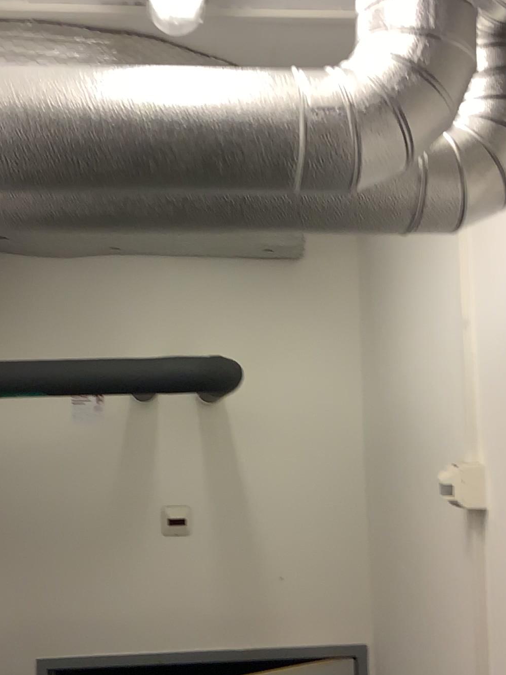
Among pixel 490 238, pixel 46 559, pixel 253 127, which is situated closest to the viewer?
pixel 253 127

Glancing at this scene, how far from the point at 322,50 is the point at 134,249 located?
893mm

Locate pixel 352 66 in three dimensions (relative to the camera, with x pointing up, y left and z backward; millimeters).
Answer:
(321, -118, -977)

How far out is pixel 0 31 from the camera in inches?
67.2

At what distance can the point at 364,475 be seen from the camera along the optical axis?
250cm

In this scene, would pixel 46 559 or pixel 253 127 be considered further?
pixel 46 559

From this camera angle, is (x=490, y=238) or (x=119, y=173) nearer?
(x=119, y=173)

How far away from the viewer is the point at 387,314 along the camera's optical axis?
2268mm

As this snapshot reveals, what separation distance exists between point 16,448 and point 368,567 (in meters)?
1.12

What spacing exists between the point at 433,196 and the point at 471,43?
0.21 metres

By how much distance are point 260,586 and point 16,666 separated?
0.76 m

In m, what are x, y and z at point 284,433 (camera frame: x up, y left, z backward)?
(-0.30, -0.10, -2.55)

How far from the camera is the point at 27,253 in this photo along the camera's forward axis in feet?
7.97

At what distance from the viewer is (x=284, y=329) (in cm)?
258

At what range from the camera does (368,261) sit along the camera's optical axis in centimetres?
243

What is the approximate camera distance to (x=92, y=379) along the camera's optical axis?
1715mm

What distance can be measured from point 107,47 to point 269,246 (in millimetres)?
982

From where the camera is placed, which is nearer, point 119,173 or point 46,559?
point 119,173

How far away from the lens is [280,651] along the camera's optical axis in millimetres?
2384

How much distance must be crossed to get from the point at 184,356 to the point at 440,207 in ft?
4.29

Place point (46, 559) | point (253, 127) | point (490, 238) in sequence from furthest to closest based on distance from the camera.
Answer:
point (46, 559), point (490, 238), point (253, 127)

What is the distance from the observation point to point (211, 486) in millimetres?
2496

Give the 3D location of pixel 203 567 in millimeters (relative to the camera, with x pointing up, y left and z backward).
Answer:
(-701, 150, -2466)
